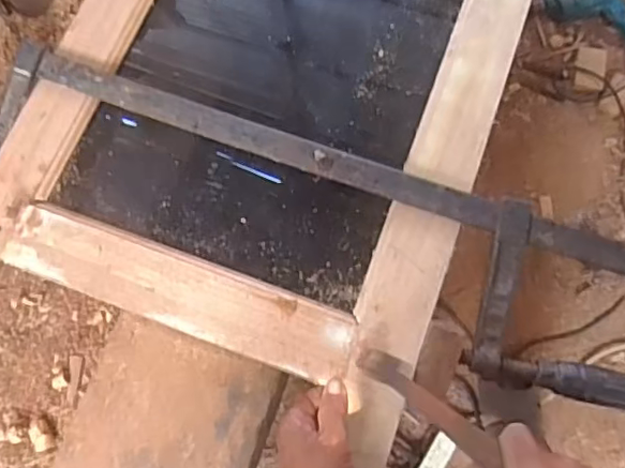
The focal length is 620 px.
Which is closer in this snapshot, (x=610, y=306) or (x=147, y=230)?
(x=147, y=230)

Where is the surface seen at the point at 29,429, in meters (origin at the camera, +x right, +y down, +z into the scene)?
(-0.397, 0.272, 0.887)

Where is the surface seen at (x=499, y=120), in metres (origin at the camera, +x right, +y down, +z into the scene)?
(0.406, -0.250, 1.330)

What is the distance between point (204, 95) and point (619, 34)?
1.049 metres

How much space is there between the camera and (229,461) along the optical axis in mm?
590

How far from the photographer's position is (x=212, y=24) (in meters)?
0.690

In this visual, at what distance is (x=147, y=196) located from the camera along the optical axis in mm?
640

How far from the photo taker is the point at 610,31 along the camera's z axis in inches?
51.76

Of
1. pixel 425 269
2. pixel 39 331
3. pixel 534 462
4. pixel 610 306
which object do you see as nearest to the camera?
pixel 534 462

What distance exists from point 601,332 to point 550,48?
61.1 cm

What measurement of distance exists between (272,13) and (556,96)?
2.788ft

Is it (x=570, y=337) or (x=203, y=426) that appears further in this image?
(x=570, y=337)

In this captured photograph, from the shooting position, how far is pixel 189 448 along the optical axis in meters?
0.595

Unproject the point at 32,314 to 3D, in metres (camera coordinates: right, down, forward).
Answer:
(-0.420, 0.118, 0.935)

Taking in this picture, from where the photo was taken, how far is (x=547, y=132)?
4.293ft

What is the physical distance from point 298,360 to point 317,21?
372 millimetres

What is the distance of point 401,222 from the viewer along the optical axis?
60.9 cm

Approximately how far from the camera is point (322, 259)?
617 millimetres

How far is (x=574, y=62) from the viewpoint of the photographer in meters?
1.323

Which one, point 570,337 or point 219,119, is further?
point 570,337

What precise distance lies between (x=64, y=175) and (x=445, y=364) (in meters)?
0.428

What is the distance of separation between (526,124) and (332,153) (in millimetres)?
843

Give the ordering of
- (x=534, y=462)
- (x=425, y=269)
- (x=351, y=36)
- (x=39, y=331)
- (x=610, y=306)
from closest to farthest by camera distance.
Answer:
1. (x=534, y=462)
2. (x=425, y=269)
3. (x=351, y=36)
4. (x=39, y=331)
5. (x=610, y=306)
